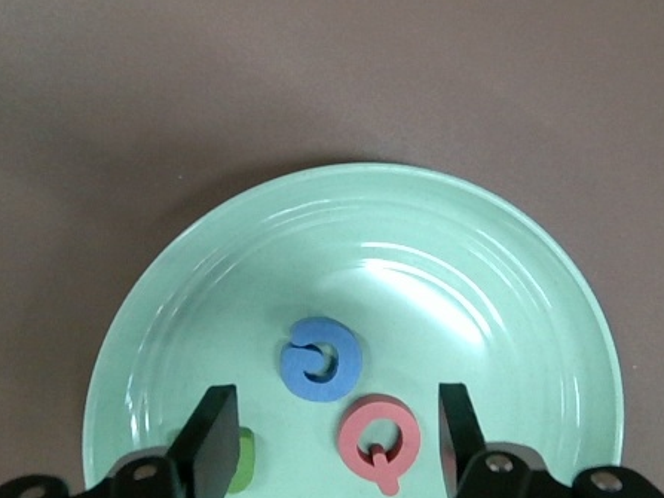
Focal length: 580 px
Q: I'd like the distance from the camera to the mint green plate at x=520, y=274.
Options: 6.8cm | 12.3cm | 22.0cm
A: 22.0cm
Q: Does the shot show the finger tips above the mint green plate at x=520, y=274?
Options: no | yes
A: no
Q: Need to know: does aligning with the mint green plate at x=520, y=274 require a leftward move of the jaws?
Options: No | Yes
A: No
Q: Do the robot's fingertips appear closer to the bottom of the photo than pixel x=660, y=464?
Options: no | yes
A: no
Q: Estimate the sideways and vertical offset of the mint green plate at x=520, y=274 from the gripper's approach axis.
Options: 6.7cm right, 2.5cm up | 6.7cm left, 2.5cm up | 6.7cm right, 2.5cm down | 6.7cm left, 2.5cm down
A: 6.7cm right, 2.5cm up
